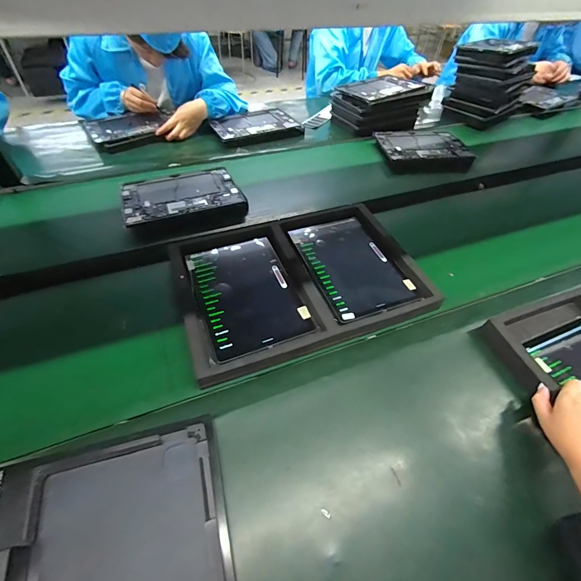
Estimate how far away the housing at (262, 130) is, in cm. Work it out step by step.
Edge pixels: (217, 136), (299, 122)
Real size ≈ 26.0 cm
Size in pixels = √((299 − 217)² + (136 − 122)²) = 83 px
Focal length ≈ 320 px
Distance = focal length × real size / size in pixels = 320 × 26.0 / 83 = 100.2 cm
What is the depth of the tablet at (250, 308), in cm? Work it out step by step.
Edge pixels: (230, 245), (267, 348)
Real size ≈ 19.4 cm
Size in pixels = √((267 − 230)² + (348 − 245)²) = 109 px
Distance = focal length × real size / size in pixels = 320 × 19.4 / 109 = 57.0 cm
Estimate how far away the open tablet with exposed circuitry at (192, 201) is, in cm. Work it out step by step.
Edge pixels: (122, 214), (243, 194)
Real size ≈ 28.9 cm
Size in pixels = √((243 − 122)² + (214 − 194)²) = 123 px
Distance = focal length × real size / size in pixels = 320 × 28.9 / 123 = 75.2 cm
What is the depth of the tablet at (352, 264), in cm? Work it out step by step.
Edge pixels: (287, 232), (417, 298)
Real size ≈ 28.3 cm
Size in pixels = √((417 − 287)² + (298 − 232)²) = 146 px
Distance = focal length × real size / size in pixels = 320 × 28.3 / 146 = 62.0 cm
